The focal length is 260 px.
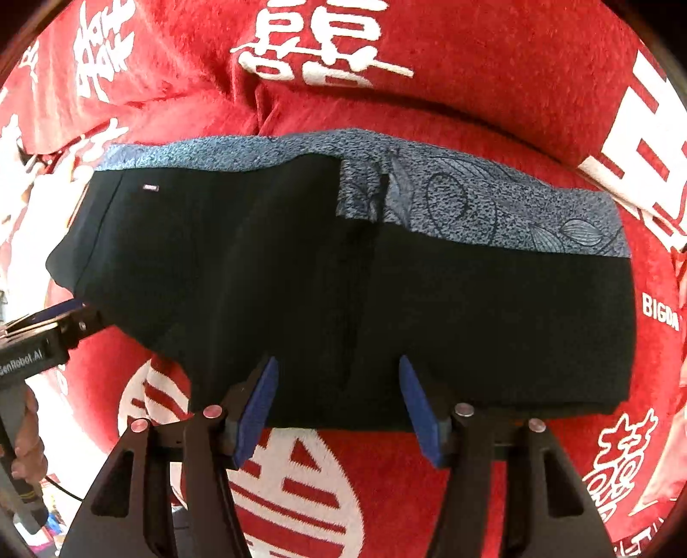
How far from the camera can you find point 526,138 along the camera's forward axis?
0.542ft

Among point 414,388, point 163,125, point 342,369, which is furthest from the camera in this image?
point 163,125

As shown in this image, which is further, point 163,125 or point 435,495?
point 163,125

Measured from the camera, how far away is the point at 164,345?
0.175 metres

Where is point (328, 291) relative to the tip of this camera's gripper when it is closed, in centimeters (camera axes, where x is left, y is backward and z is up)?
(0.6, -0.8, 3.7)

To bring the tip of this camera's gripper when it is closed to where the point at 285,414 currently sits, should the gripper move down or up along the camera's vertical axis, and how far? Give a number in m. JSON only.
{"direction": "down", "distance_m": 0.030}

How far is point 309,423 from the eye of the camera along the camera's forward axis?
13.1 cm

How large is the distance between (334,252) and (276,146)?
10.9cm

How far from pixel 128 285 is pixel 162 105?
0.291 metres

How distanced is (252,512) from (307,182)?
24.5cm

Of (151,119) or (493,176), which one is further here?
(151,119)

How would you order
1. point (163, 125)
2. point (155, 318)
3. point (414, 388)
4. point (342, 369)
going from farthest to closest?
1. point (163, 125)
2. point (155, 318)
3. point (342, 369)
4. point (414, 388)

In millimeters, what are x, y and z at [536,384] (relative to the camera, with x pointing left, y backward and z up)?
(-110, -109, -51)

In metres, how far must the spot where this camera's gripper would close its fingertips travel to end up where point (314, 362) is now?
0.013

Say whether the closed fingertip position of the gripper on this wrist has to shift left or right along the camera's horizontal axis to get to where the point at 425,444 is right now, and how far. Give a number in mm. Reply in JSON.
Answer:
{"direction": "right", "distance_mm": 28}

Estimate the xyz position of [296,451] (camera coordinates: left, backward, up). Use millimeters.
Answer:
(27, -151, -105)

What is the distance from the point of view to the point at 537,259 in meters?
0.124

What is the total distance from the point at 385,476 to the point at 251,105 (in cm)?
36.7

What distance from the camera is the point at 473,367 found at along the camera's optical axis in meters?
0.116

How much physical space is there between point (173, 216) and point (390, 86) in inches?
8.58

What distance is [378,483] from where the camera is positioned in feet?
0.455

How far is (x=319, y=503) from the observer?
13.8 cm

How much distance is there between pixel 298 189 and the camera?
6.16 inches

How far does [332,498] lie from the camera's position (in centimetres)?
13.9

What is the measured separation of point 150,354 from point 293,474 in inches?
6.70

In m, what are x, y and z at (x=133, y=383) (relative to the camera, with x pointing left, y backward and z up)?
(0.203, -0.194, -0.091)

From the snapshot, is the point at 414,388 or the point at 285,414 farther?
the point at 285,414
